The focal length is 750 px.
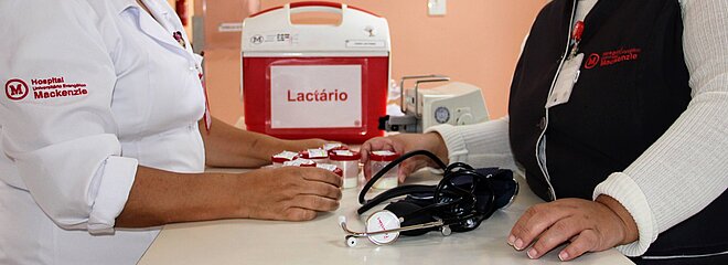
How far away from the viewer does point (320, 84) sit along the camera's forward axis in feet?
6.93

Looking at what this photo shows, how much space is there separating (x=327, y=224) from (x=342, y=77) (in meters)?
0.93

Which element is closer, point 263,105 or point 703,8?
point 703,8

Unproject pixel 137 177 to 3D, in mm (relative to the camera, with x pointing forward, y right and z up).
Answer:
(1184, -357, -70)

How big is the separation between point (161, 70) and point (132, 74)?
58mm

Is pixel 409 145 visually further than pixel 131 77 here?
Yes

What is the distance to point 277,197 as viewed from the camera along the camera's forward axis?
4.07 ft

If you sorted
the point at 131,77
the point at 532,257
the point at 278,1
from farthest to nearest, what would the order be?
the point at 278,1
the point at 131,77
the point at 532,257

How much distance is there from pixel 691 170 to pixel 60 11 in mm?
943

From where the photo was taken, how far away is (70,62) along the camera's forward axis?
113 cm

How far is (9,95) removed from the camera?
112 cm

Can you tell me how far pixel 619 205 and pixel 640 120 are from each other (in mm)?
202

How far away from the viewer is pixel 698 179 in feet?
3.30

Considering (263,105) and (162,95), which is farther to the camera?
(263,105)

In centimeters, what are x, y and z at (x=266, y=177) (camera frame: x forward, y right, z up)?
(126, -16, -8)

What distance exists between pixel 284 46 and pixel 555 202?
1209 millimetres

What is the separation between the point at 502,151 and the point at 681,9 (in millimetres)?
597

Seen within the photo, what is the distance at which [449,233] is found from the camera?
1151 millimetres

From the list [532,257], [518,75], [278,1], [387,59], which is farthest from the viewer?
[278,1]

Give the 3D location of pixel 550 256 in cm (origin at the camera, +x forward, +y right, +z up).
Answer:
(105, 26, -17)

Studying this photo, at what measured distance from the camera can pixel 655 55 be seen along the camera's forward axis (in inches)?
44.6

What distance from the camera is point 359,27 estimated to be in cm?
212

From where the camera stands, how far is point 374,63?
211 centimetres
